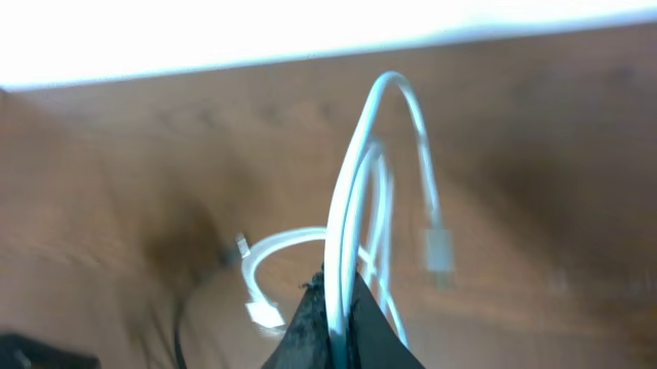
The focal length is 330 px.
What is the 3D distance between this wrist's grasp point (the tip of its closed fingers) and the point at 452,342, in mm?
259

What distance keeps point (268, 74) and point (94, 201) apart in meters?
0.32

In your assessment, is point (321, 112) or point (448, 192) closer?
point (448, 192)

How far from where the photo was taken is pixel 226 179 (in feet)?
1.43

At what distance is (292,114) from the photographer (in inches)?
17.50

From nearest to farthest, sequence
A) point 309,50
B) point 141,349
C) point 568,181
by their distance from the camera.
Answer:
point 568,181 → point 141,349 → point 309,50

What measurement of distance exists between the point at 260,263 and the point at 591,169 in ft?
1.16

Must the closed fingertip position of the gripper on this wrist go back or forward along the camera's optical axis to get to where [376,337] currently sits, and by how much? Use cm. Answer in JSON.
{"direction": "back", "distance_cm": 3.0}

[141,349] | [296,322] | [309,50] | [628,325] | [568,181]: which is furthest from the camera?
[309,50]

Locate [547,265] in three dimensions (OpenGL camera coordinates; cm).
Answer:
(20.3, -7.6, -30.1)

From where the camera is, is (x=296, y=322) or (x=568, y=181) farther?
(x=568, y=181)

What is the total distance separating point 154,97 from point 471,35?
0.48 m

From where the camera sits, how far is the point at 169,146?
1.592ft

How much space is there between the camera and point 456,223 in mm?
337

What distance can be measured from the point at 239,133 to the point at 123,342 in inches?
11.48

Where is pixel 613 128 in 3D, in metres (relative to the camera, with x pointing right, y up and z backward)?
(0.287, 0.054, -0.329)

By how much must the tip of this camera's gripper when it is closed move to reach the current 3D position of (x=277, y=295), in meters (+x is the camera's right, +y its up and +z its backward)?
(-0.052, -0.087, -0.265)

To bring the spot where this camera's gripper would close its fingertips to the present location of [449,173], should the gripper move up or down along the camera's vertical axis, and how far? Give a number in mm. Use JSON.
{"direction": "up", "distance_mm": 45}

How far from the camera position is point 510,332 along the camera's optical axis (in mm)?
291

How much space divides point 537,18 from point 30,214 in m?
0.77

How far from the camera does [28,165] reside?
559 millimetres

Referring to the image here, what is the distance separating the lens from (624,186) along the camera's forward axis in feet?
1.01

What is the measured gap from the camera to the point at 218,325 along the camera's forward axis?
0.36m

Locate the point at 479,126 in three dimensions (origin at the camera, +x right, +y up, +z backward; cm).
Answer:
(17.1, 6.3, -36.7)

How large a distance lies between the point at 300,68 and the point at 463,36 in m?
0.22

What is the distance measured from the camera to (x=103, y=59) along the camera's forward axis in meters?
0.61

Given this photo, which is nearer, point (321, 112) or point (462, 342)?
point (462, 342)
